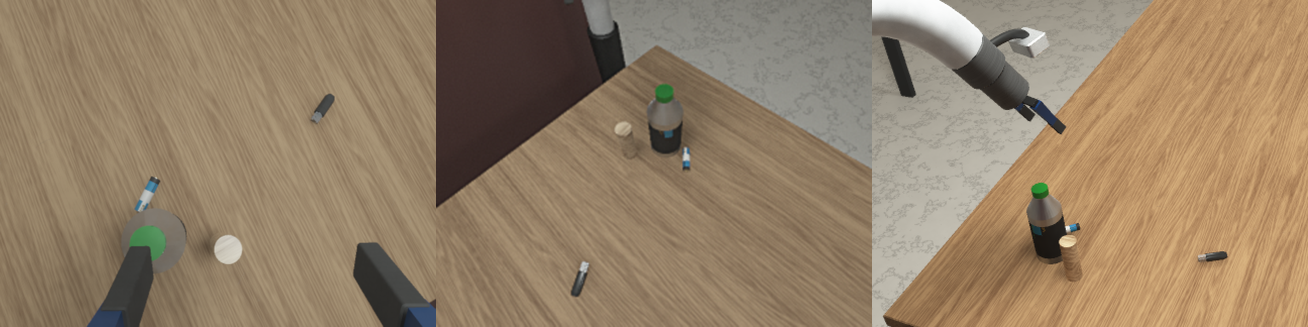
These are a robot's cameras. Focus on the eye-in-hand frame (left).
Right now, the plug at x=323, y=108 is 396 mm from the gripper tips.
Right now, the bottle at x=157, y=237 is 167 mm from the gripper tips.
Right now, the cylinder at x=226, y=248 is 231 mm from the gripper tips.
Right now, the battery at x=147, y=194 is 318 mm from the gripper tips.
